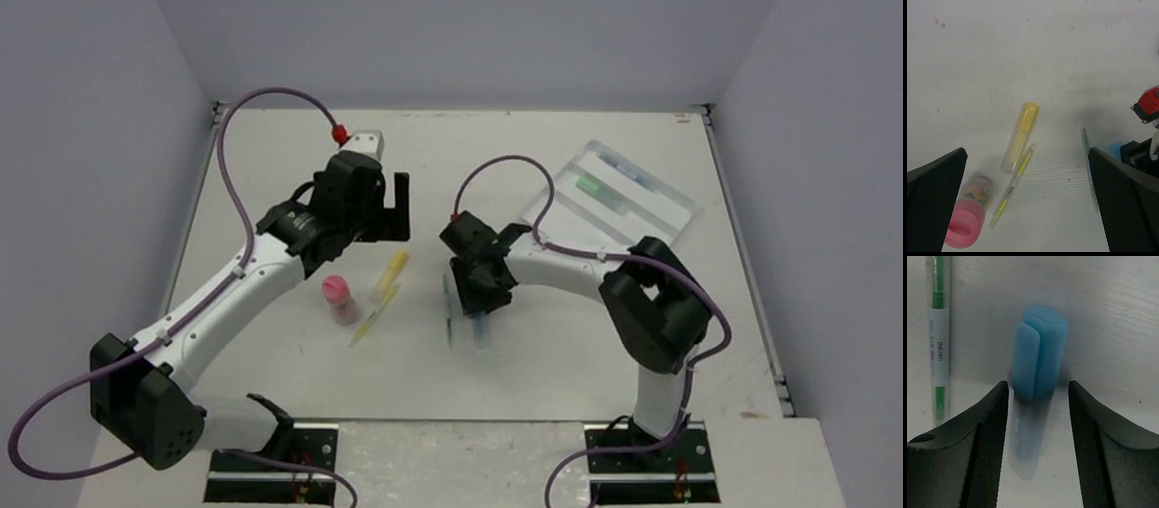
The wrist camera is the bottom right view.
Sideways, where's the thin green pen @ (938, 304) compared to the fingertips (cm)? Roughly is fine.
Left by 5 centimetres
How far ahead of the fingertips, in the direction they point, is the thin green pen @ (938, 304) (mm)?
13 millimetres
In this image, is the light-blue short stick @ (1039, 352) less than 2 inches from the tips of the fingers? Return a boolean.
True
